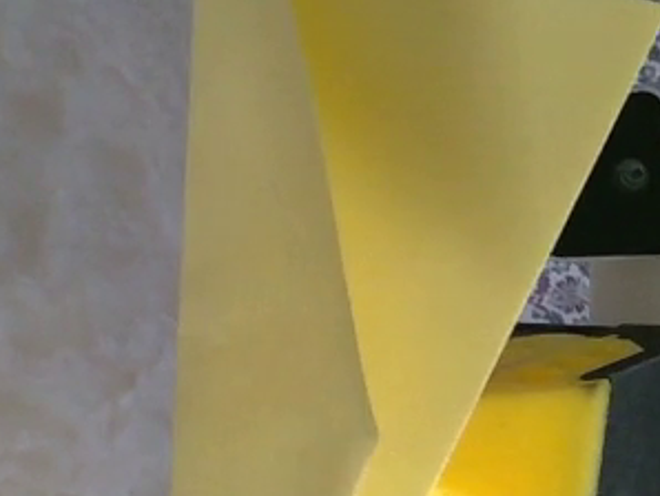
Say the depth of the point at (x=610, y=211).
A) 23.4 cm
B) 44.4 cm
A
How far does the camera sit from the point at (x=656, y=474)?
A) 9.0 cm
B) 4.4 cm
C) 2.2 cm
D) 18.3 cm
D
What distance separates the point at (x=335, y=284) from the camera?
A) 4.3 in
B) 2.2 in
A
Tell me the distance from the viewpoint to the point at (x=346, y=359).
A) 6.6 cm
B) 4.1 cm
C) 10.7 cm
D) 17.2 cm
C
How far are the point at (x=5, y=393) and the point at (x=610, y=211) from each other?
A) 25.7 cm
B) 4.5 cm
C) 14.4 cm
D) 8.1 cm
A
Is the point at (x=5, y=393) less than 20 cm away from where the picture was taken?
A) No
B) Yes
A
